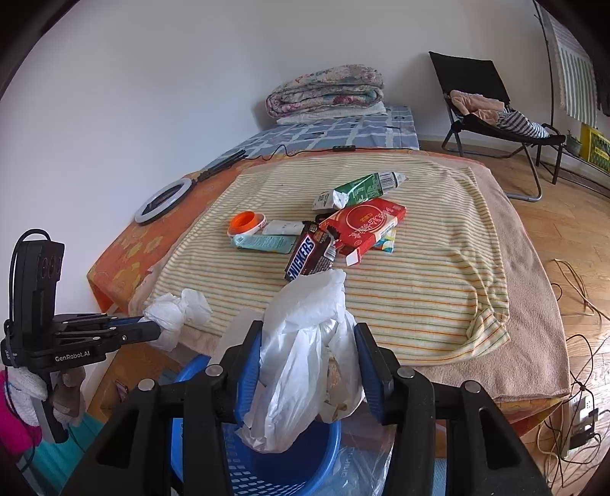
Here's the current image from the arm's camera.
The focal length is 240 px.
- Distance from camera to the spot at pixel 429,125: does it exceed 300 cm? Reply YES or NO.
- NO
